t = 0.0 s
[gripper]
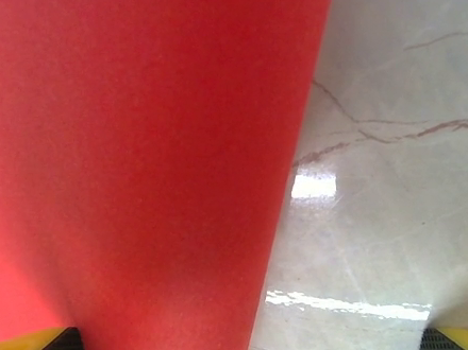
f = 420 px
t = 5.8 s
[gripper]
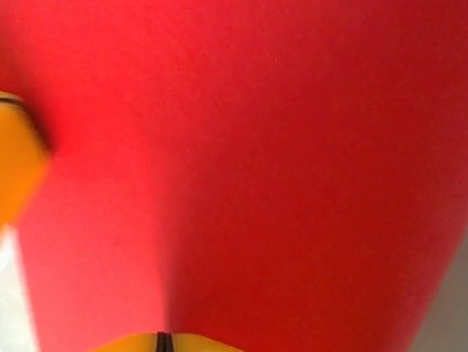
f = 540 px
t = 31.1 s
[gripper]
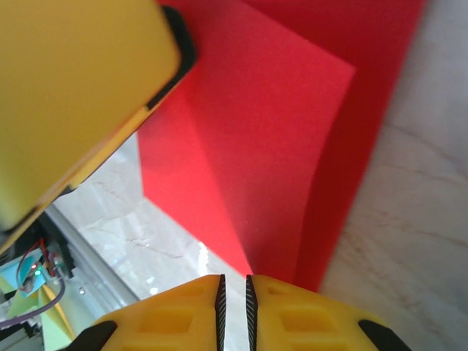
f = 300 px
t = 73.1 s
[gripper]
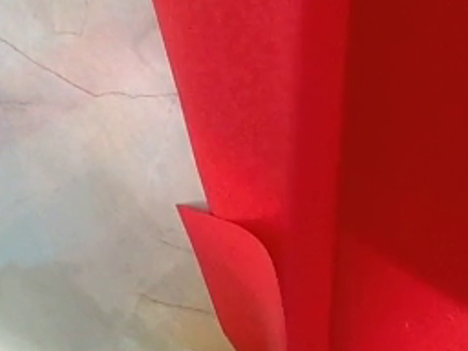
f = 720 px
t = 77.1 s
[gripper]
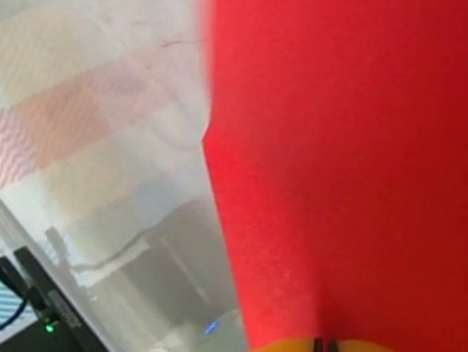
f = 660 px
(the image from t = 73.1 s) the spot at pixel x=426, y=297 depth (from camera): 10.2cm
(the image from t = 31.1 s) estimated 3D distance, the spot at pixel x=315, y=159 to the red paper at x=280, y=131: 1.1cm
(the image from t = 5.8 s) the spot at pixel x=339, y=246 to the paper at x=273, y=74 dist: 2.5cm
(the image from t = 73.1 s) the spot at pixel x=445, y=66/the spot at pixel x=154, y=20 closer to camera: The spot at pixel x=445, y=66
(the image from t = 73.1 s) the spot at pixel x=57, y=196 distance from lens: 16.2cm
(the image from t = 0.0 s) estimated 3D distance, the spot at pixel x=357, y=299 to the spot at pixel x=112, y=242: 5.3cm
